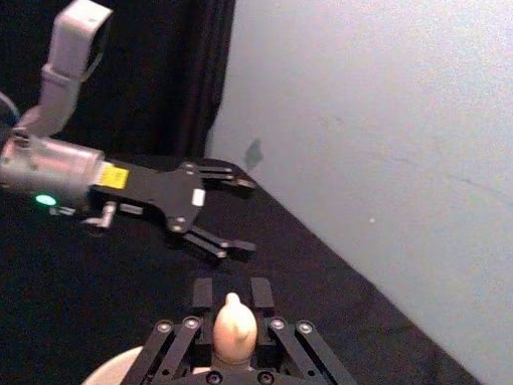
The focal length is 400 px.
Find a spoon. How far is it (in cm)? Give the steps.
Position in the image: (234, 329)
Endpoints: (213, 324), (257, 333)
Span in the image = √((257 - 213)² + (333 - 324)²) = 45 px
True span ≈ 1.6 cm
Distance from the camera = focal length · true span / span in the image = 400 · 1.6 / 45 = 14.2 cm
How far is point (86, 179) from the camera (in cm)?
33.5
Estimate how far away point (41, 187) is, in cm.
33.2
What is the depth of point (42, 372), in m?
0.311
